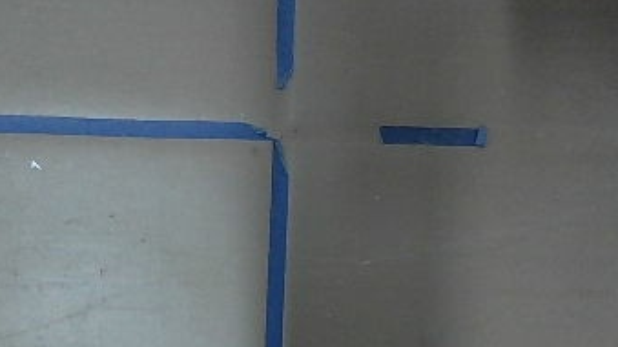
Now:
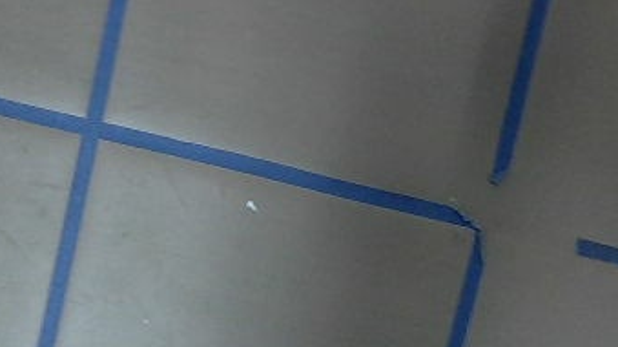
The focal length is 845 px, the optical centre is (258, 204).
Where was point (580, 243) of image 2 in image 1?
[384, 131]
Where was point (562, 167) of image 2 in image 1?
[346, 56]
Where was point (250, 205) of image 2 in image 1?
[35, 165]
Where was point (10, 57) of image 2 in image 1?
out of view
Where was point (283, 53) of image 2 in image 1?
[31, 1]
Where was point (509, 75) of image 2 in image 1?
out of view
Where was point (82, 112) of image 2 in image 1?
out of view
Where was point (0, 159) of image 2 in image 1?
out of view
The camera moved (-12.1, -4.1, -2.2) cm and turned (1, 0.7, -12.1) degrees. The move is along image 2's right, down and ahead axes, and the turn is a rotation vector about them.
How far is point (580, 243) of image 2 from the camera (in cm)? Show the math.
In image 1: (384, 131)
Lens distortion: small
With the camera's turn undone = (384, 131) rotated by (-1, -0.7, 12.1) degrees = (384, 173)
Shift in x = 384 - 580 = -196 px
Pixels from centre = 384 - 258 = 126 px
Depth = (focal length * move right - pixels from centre * move ahead) / shift = (845 * (-12.1) - 126 * (-2.2)) / (-196) = (-10224.5 - (-277.2)) / (-196) = -9947.3 / (-196) = 50.8 cm
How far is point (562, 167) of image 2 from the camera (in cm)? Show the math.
In image 1: (346, 56)
Lens distortion: small
With the camera's turn undone = (346, 56) rotated by (-1, -0.7, 12.1) degrees = (363, 92)
Shift in x = 363 - 562 = -199 px
Pixels from centre = 363 - 258 = 105 px
Depth = (focal length * move right - pixels from centre * move ahead) / shift = (845 * (-12.1) - 105 * (-2.2)) / (-199) = (-10224.5 - (-231)) / (-199) = -9993.5 / (-199) = 50.2 cm
